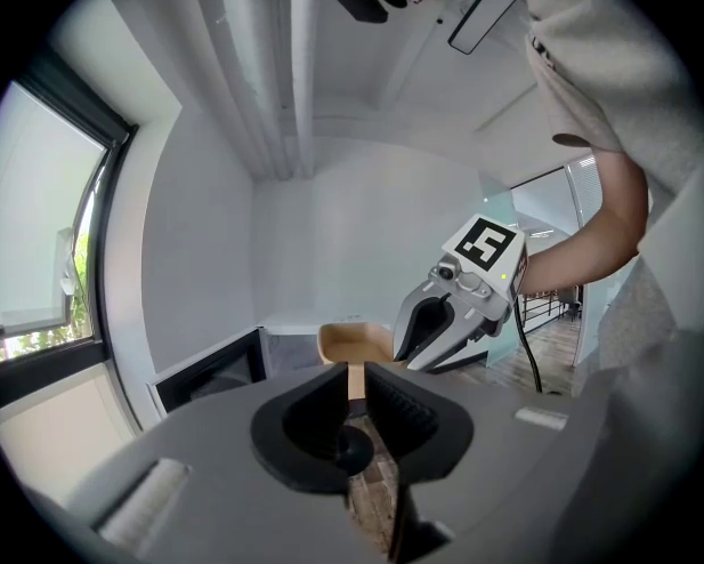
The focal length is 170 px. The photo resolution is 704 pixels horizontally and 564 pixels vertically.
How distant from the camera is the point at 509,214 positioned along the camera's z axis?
1785 mm

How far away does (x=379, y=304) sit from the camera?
1.530 meters

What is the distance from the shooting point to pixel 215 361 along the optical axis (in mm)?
306

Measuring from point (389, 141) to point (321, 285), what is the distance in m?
1.709

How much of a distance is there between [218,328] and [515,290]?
3.684 feet

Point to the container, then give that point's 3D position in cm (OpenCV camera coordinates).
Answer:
(355, 340), at (0.6, 10.8, 30.8)

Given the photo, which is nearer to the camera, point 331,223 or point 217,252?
point 217,252

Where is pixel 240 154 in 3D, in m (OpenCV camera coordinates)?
(-0.807, -0.907, 0.939)

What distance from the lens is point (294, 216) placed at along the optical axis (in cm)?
139.8

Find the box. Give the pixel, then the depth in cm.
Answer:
(205, 376), 27.3 cm

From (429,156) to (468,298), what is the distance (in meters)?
2.210

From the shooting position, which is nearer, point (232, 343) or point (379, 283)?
point (232, 343)

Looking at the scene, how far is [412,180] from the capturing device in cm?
158.7

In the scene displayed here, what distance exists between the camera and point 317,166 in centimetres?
142.2

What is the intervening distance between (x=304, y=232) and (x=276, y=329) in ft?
3.533

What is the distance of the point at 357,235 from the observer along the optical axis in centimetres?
149.0

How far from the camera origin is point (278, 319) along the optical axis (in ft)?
1.999

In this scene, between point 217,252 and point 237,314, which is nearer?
point 217,252

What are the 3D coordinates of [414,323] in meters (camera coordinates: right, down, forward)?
(0.077, 0.051, 0.201)
